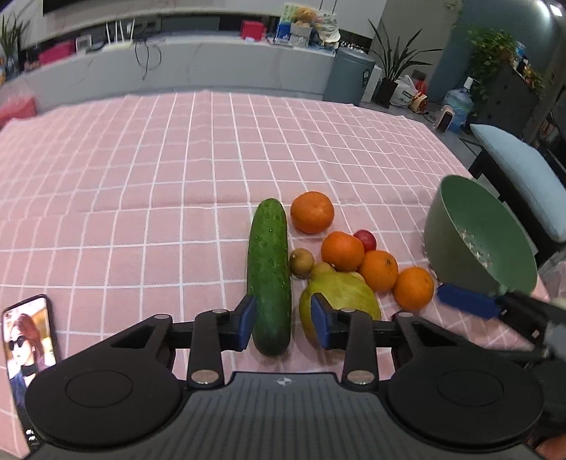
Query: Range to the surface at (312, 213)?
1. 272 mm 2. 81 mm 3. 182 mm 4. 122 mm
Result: 1.
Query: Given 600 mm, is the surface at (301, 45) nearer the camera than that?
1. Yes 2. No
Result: 2.
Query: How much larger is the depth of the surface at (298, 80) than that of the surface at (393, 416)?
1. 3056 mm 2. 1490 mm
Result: 2.
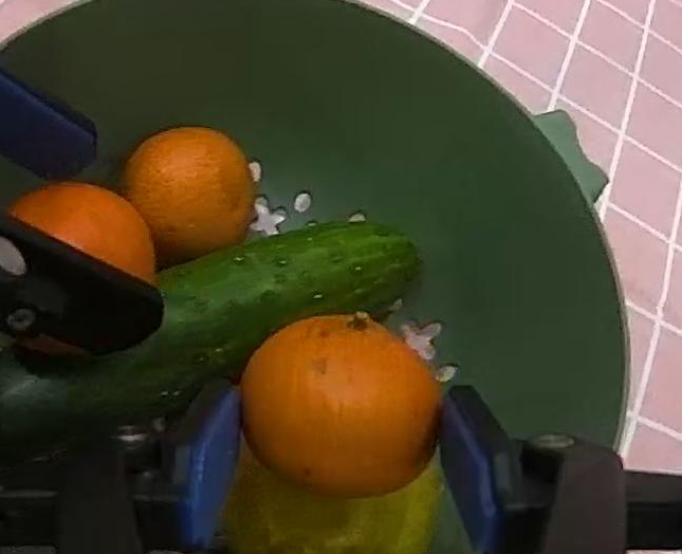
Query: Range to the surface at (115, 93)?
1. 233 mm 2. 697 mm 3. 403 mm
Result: 1.
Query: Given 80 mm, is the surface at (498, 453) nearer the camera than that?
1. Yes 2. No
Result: 2.
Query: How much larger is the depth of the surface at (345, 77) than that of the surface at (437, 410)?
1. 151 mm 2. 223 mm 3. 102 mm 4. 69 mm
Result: 3.
